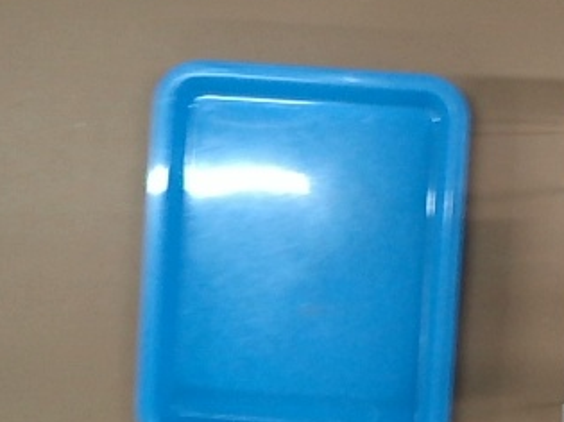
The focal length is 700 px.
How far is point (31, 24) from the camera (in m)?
0.603
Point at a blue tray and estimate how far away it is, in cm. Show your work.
Location: (305, 202)
Endpoints: (146, 254), (458, 274)
Size in the image = sqrt((458 - 146)**2 + (274 - 254)**2) = 313 px
Real size ~ 26.5 cm
Distance = focal length * real size / size in the image = 700 * 26.5 / 313 = 59.3 cm
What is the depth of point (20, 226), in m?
0.606
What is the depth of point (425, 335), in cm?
60.6
